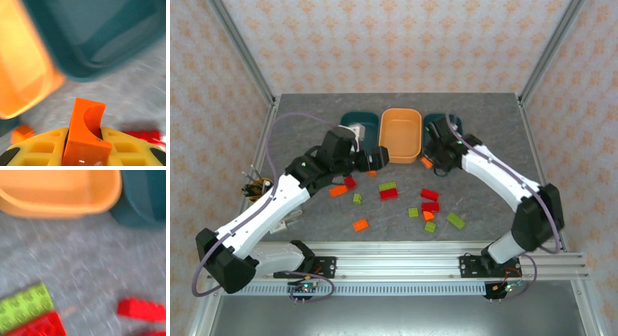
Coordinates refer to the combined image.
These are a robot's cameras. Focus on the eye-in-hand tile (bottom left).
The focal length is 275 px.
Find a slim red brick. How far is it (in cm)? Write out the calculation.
Pixel: (142, 309)
Edge pixels: (141, 320), (145, 300)
Apparent span = √((145 - 141)² + (320 - 300)²) = 20 px
Real span ≈ 2.6 cm
Distance from the camera = focal length × real span / apparent span = 275 × 2.6 / 20 = 35.8 cm
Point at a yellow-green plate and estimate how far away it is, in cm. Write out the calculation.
Pixel: (22, 307)
Edge pixels: (15, 294), (28, 321)
Apparent span = √((28 - 15)² + (321 - 294)²) = 30 px
Real span ≈ 3.3 cm
Distance from the camera = focal length × real span / apparent span = 275 × 3.3 / 30 = 30.2 cm
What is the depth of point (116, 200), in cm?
37.5
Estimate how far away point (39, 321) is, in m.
0.298
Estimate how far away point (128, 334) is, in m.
0.373
